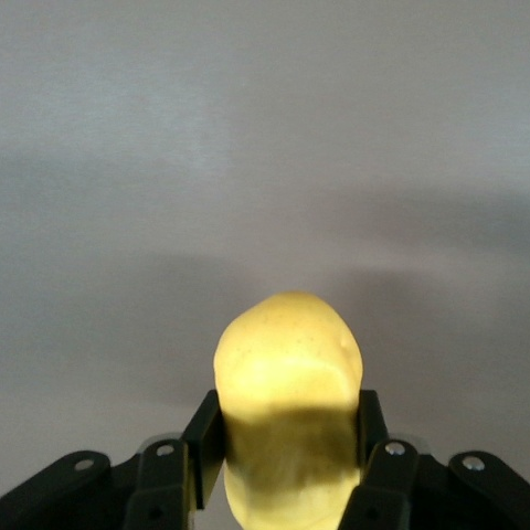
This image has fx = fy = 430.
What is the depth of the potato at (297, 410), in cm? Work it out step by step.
True size ≈ 4.2 cm
Edges: (222, 410), (356, 410)
Size in pixels = 356 - 222 = 134 px
Distance from the camera = focal length · true size / size in pixels = 430 · 4.2 / 134 = 13.5 cm
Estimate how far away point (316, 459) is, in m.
0.128
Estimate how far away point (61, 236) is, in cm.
23.8
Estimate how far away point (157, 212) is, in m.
0.233
